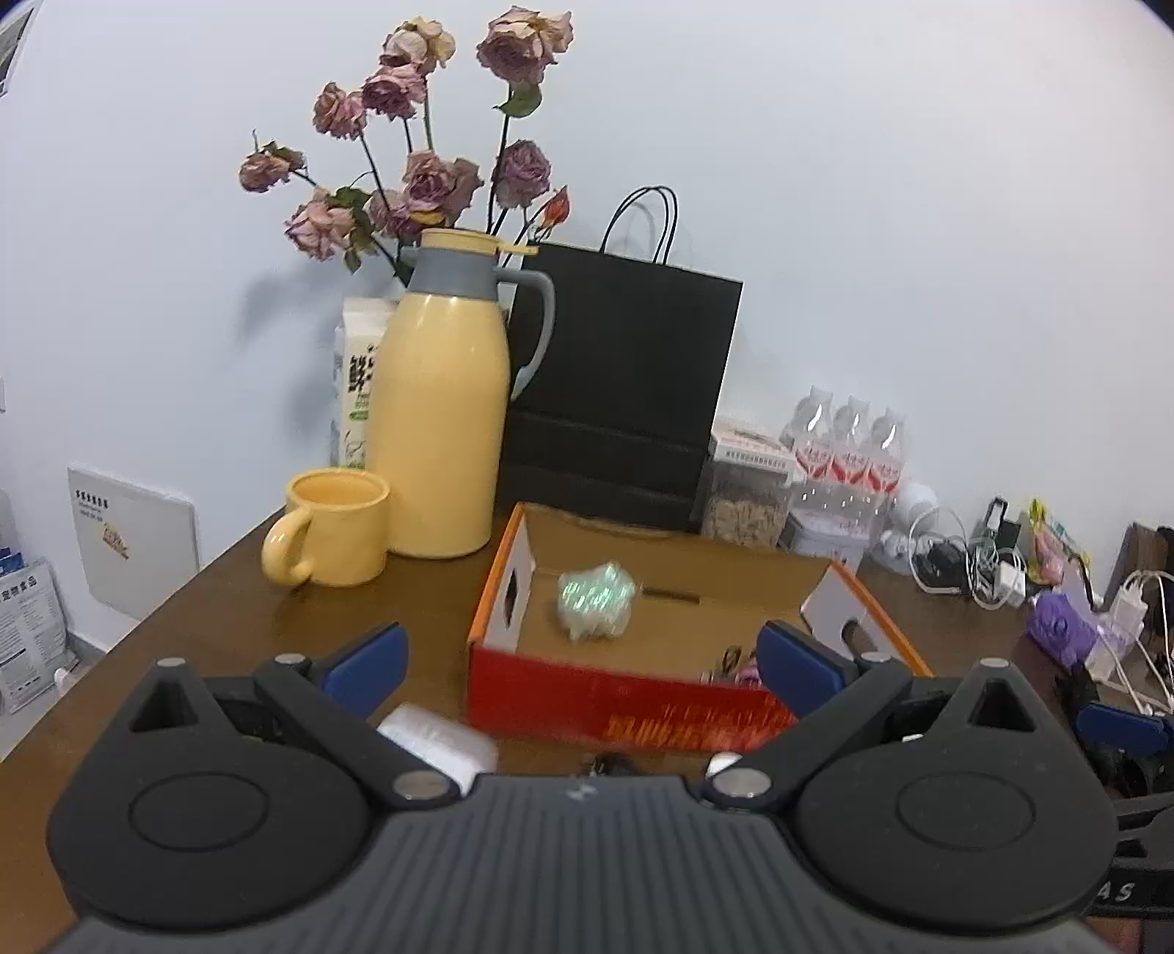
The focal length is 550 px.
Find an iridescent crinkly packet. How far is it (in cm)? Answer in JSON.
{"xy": [595, 598], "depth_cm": 42.2}
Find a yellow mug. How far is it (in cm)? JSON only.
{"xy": [338, 528], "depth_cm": 42.4}
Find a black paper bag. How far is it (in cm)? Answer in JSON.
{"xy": [624, 396], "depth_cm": 62.2}
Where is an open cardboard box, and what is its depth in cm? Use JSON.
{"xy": [624, 704], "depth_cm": 30.8}
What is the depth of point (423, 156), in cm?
44.8
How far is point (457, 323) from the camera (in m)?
0.470
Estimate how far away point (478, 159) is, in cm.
63.1
